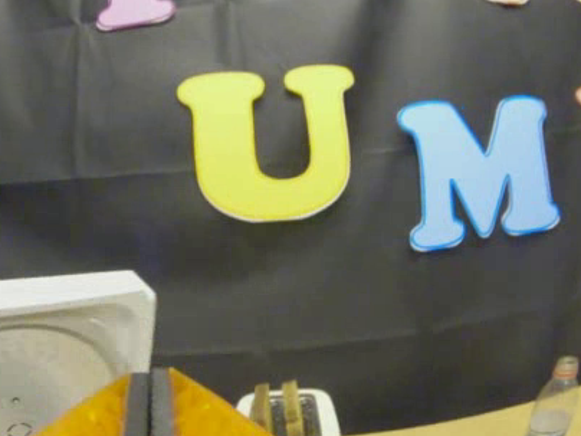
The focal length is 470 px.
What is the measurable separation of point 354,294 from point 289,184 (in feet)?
0.861

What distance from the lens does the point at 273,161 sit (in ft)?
2.826

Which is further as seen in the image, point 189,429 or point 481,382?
point 481,382

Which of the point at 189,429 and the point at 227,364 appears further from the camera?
the point at 227,364

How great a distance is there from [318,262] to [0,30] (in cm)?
98.5

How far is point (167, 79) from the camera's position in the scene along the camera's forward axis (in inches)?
34.45

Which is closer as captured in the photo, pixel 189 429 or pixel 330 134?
pixel 189 429

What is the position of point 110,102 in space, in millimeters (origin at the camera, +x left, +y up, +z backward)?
(368, 272, -870)

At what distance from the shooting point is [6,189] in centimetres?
84.4

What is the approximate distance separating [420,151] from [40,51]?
0.879m

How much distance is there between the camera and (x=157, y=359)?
2.702ft

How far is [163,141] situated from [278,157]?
22.8cm

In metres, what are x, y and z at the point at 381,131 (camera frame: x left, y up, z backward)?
(-0.184, 0.182, -0.873)

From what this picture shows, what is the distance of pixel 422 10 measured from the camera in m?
0.889

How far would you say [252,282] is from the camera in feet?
2.782

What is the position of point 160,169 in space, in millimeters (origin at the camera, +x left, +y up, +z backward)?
(250, 107, -854)

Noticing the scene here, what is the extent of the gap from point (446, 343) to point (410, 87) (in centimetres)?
56.6

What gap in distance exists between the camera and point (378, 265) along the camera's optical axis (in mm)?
861

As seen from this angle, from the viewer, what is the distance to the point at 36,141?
85.8 cm

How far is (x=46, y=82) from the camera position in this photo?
874mm

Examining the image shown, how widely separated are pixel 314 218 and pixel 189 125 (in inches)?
12.38
